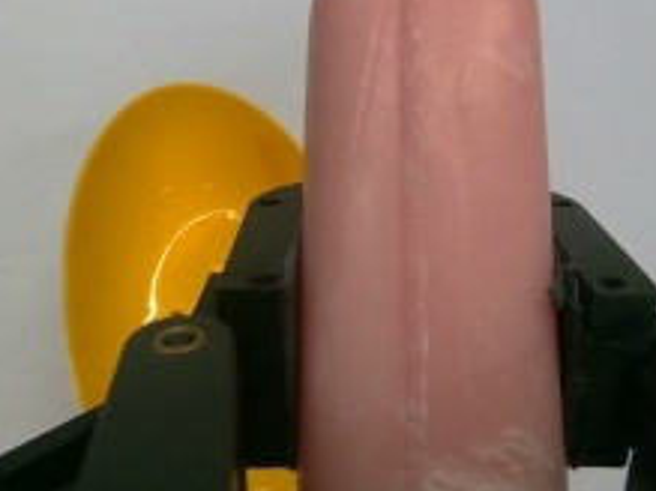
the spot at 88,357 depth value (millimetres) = 166
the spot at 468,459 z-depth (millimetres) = 62
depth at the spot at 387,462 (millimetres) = 63
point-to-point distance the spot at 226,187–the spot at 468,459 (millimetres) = 141
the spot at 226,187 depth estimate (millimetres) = 192
